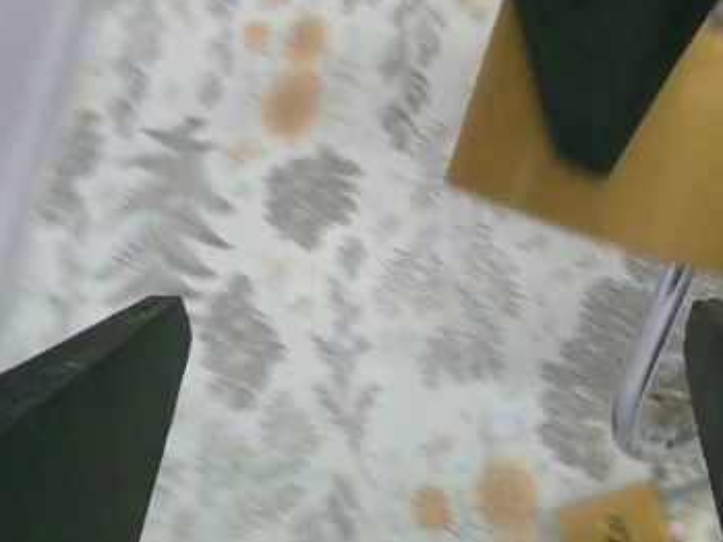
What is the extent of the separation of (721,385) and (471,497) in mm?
310

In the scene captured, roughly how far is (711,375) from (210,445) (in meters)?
0.40

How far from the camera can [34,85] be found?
2.027 ft

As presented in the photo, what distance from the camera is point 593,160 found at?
17.4 centimetres

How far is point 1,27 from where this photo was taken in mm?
595

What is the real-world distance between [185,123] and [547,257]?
25.2 centimetres

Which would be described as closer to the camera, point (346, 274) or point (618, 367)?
point (618, 367)

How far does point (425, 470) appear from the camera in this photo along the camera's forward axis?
0.44 m

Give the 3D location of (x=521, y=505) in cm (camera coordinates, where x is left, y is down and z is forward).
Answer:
(-7.4, 10.7, 41.1)

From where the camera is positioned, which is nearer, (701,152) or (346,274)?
(701,152)

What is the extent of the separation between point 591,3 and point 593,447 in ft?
0.91

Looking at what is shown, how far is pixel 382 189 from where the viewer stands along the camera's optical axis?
1.571 ft

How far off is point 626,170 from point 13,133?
52.6cm

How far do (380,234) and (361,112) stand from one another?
0.07m

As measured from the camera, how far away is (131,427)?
0.13 m

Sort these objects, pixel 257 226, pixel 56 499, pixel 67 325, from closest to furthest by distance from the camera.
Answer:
1. pixel 56 499
2. pixel 257 226
3. pixel 67 325

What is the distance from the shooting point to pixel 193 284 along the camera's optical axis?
52.9 centimetres

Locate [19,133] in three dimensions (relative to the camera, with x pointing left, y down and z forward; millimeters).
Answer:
(227, -94, 615)

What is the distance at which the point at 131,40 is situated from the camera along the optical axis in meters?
0.59

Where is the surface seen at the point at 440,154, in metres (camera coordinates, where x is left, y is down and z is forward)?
(-0.042, -0.062, 0.465)

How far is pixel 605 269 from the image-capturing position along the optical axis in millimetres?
411

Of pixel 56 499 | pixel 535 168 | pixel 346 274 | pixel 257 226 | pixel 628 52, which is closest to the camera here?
pixel 56 499

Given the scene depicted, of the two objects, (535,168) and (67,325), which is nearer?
(535,168)
